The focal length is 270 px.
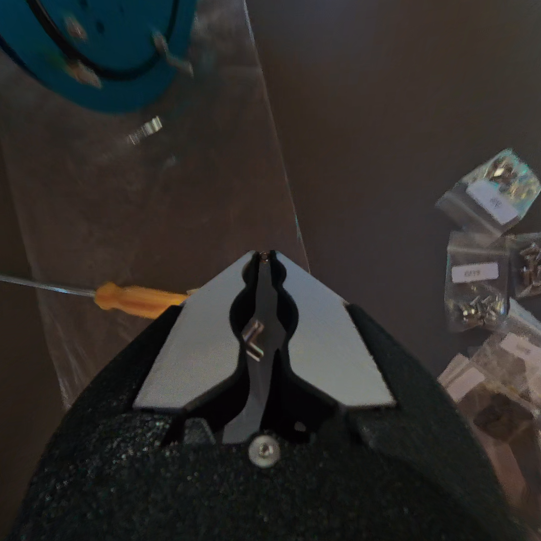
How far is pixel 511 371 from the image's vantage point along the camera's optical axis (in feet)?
0.528

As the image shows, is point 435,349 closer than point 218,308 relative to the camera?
No

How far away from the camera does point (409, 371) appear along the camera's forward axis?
0.233ft

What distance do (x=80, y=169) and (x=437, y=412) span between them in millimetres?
224

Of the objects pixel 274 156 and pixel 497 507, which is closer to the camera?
pixel 497 507

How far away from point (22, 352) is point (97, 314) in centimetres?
5.6

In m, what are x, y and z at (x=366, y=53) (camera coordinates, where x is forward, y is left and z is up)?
(0.181, -0.062, 0.140)

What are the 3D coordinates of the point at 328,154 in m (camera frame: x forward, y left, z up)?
(0.178, -0.037, 0.075)

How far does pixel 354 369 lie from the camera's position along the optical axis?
0.071 meters

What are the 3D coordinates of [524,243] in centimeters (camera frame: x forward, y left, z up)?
(17.2, -16.1, 1.6)

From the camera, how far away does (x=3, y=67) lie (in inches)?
7.13

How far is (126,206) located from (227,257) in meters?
0.074

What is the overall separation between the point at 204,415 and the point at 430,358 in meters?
0.158

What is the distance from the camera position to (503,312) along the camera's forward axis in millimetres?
169

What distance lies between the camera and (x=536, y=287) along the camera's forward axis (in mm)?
170

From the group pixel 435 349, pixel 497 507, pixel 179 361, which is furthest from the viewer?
pixel 435 349

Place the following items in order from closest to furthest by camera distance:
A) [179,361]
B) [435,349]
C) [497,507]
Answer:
[497,507], [179,361], [435,349]

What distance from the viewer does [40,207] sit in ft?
0.579

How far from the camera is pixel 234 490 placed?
0.045 metres

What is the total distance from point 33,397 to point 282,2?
1.002 feet

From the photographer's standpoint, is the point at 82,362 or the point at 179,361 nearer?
the point at 179,361

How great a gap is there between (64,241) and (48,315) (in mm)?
49

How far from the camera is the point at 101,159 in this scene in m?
0.178
